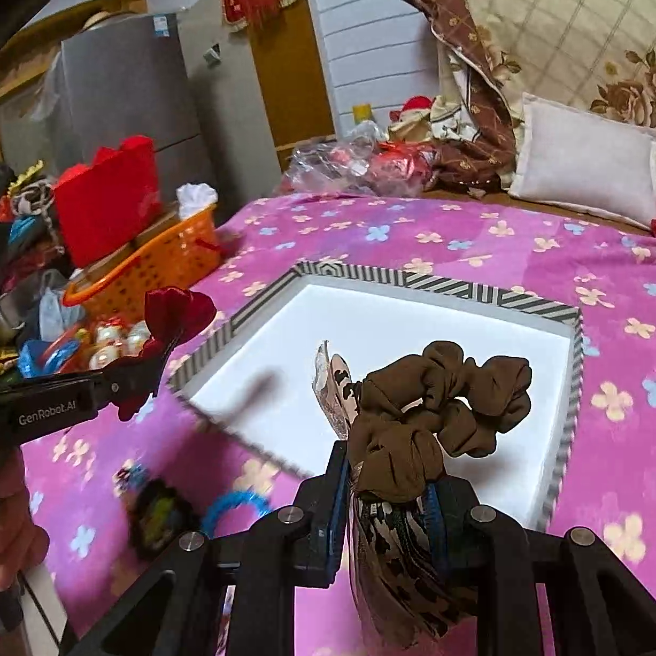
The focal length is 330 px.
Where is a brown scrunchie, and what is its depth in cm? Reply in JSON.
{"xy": [397, 447], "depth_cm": 10.0}
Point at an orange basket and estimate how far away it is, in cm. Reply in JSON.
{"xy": [183, 254], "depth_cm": 46.8}
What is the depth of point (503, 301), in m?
0.29
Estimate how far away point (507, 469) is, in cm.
20.2
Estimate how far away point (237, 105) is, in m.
1.05
